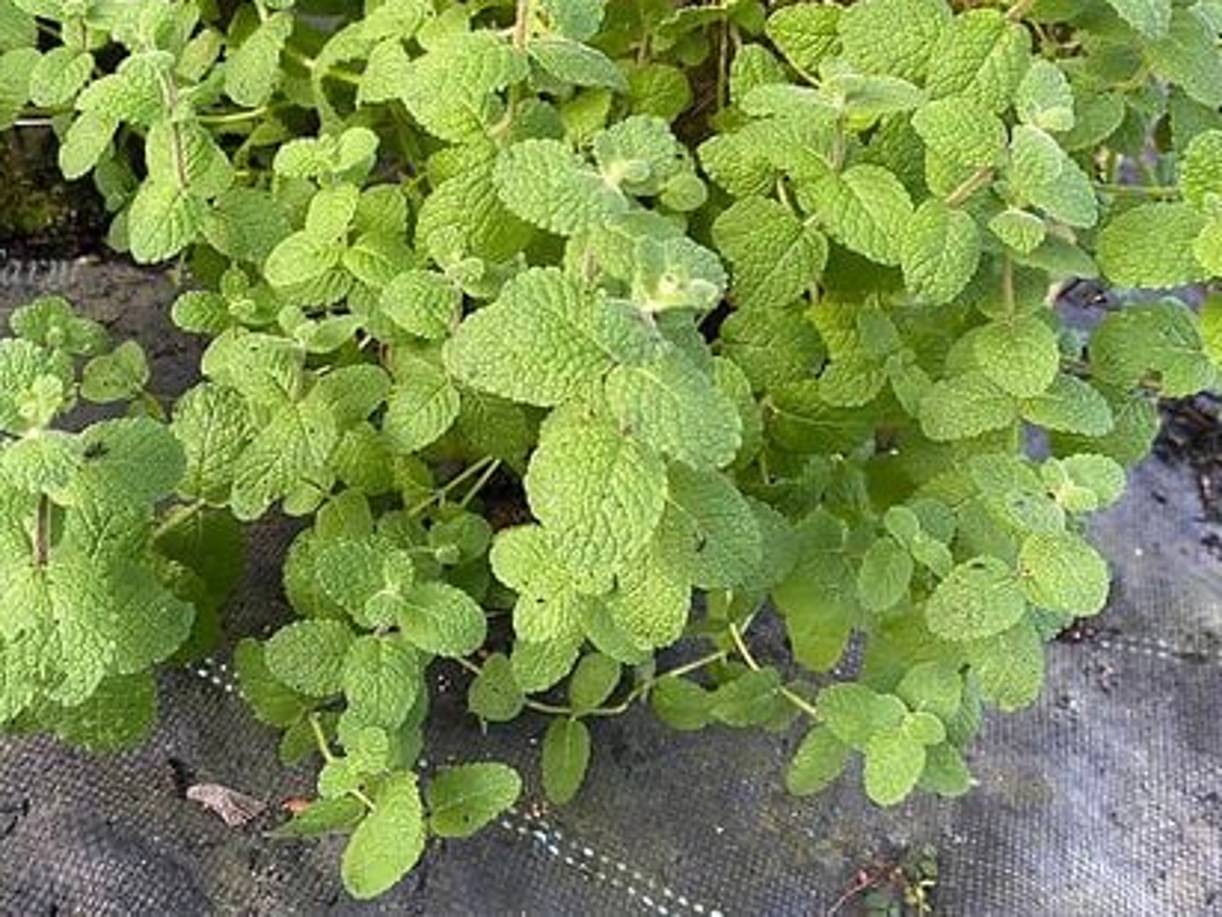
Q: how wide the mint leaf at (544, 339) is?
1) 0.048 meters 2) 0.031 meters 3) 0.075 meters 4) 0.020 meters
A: 2
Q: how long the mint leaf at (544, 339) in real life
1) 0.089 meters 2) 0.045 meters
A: 2
